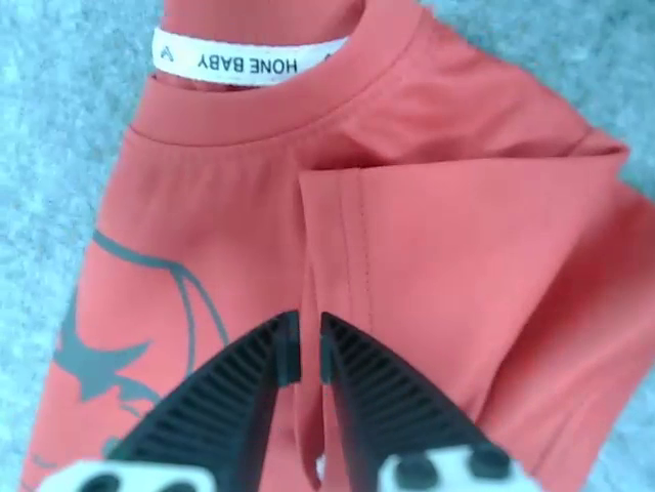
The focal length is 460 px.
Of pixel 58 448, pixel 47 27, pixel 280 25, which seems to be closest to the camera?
pixel 280 25

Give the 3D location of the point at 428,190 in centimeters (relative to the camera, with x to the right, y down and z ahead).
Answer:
(2.7, -1.5, 12.3)

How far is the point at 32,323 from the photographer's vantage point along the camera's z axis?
0.588ft

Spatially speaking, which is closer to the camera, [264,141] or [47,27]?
[264,141]

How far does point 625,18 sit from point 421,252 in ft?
0.303

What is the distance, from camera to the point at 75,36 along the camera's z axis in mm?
158

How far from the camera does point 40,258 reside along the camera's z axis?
6.86 inches

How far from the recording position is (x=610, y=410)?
133mm

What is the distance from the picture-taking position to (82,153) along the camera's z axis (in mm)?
165

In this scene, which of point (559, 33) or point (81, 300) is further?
point (81, 300)

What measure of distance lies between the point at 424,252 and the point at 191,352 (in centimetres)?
9.1

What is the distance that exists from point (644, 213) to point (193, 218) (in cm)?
13.4

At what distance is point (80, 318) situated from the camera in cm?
16.4

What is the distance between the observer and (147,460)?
0.078 meters

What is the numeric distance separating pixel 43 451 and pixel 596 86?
9.26 inches

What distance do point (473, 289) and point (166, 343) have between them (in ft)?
0.351

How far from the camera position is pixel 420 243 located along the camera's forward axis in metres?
0.127

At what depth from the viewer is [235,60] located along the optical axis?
0.414ft

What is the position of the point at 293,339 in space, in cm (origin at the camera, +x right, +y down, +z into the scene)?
(-0.8, 2.4, 11.8)

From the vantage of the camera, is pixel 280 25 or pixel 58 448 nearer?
pixel 280 25

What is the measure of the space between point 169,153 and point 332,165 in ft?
0.166

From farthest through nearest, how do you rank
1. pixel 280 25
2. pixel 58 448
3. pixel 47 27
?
pixel 58 448
pixel 47 27
pixel 280 25

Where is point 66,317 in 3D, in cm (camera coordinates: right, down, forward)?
(-9.7, 2.6, 17.3)
